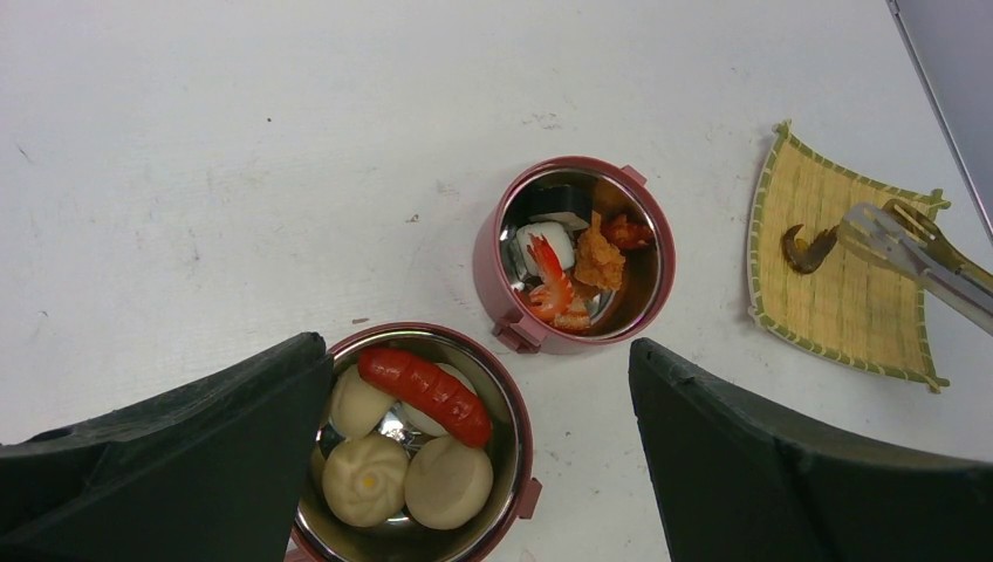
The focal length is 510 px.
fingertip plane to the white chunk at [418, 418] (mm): 61
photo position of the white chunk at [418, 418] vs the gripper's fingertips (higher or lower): lower
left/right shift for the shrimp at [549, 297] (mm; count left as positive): -46
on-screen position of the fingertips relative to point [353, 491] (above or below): above
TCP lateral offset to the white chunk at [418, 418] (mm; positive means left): 45
